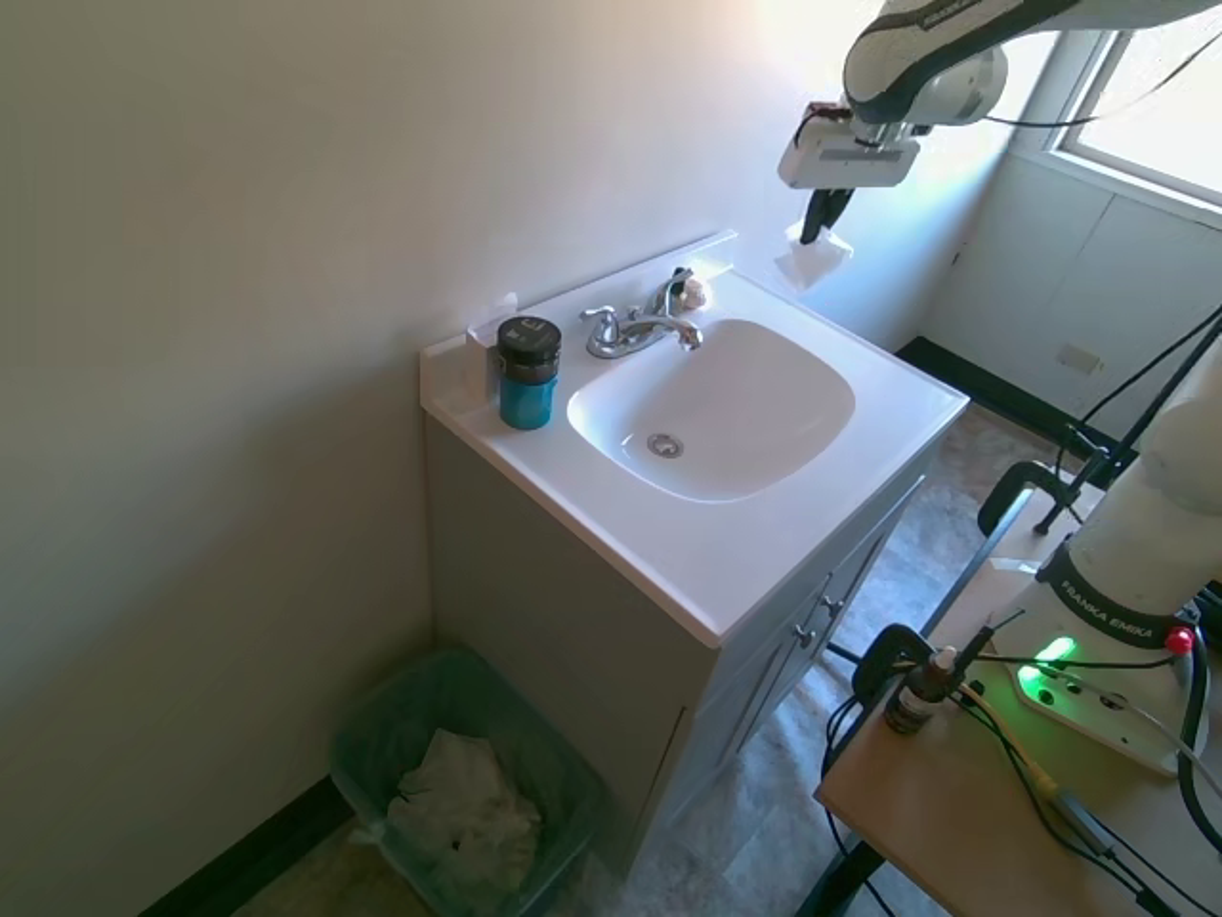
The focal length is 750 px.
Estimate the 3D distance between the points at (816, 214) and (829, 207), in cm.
1.9
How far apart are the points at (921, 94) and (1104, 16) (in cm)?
16.1
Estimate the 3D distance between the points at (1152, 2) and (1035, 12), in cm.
8.1
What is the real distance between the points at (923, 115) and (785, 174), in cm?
18.2
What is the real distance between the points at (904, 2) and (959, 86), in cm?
12.4
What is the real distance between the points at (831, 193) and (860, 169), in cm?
4.4
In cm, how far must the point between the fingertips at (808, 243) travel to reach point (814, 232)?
3.0
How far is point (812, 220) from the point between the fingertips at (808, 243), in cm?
4.1
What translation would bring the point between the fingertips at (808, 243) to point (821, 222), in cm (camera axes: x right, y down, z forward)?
0.8, -1.8, -3.8
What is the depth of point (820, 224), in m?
1.008
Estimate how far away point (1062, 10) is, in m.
0.609
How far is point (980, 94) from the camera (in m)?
0.769
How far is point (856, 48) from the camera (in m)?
0.749
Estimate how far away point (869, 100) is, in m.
0.749
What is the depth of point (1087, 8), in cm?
60.3
